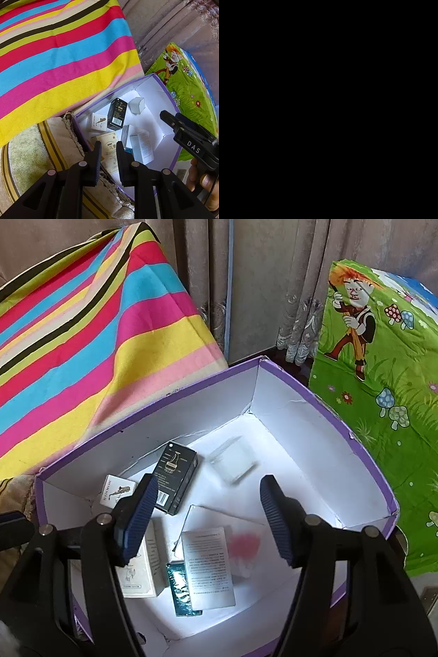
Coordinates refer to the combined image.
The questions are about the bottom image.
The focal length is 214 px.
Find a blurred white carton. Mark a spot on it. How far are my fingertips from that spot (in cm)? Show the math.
Where the fingertips would meet: at (211, 481), depth ≈ 12.9 cm
Blurred white carton: at (234, 462), depth ≈ 28.3 cm
Ahead = object depth - fingertip depth = 28.3 - 12.9 = 15.4 cm
Right of the fingertips ≈ 3.2 cm
Down from the fingertips ≈ 1.8 cm
Total distance = √(ahead² + right² + down²) = √(15.4² + 3.2² + 1.8²) = 15.8 cm
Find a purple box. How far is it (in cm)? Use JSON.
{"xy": [359, 445], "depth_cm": 17.0}
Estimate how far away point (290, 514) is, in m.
0.077
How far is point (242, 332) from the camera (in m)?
0.810
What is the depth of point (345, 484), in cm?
20.4
